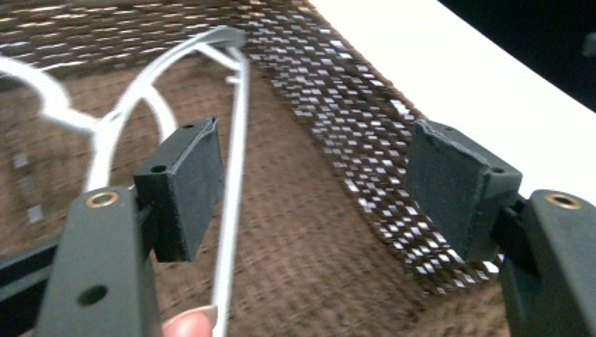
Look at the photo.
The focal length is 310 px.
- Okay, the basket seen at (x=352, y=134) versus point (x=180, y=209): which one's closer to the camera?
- point (x=180, y=209)
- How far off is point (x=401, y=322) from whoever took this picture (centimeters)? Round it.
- 24 centimeters
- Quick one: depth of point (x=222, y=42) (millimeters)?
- 369 millimeters
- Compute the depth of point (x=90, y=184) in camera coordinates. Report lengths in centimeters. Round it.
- 24 centimeters
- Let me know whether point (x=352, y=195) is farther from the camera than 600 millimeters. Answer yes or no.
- no
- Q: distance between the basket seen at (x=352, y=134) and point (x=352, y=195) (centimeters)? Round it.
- 6 centimeters
